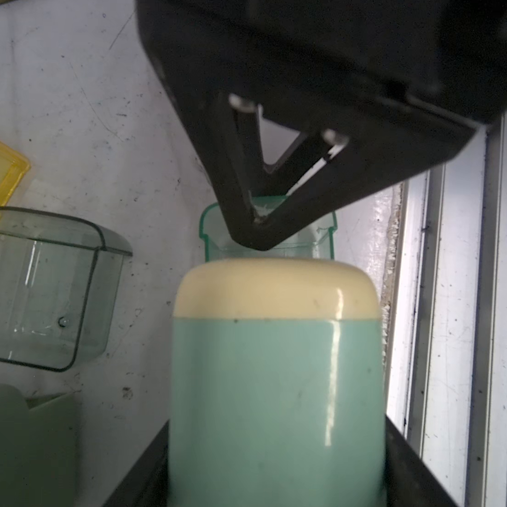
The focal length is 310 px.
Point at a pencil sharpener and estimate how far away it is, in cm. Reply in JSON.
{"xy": [276, 356], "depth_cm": 6.6}
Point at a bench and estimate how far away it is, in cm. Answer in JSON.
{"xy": [76, 118], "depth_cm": 15.9}
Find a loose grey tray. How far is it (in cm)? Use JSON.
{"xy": [37, 298], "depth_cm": 14.6}
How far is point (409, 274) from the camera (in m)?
0.152
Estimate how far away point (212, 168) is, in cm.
8.6
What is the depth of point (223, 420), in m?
0.066
